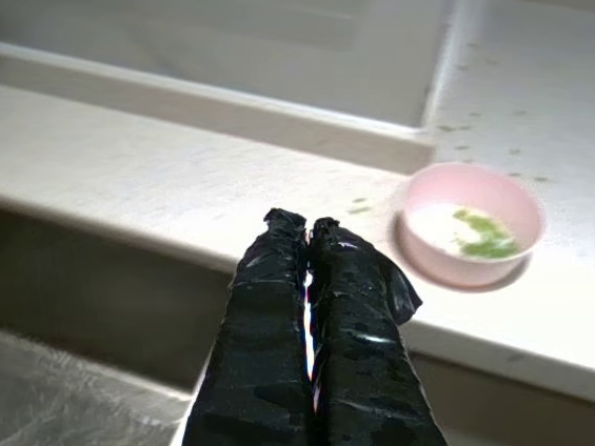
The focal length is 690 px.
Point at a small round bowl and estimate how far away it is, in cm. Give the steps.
Location: (470, 186)
Opposite edges: (402, 210), (536, 243)
Apparent span = √((536 − 402)² + (243 − 210)²) = 138 px
Actual span ≈ 11.6 cm
Distance from the camera = focal length × actual span / apparent span = 690 × 11.6 / 138 = 58.0 cm
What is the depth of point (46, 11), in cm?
67.9
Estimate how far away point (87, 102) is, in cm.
72.3
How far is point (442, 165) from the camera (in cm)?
61.0
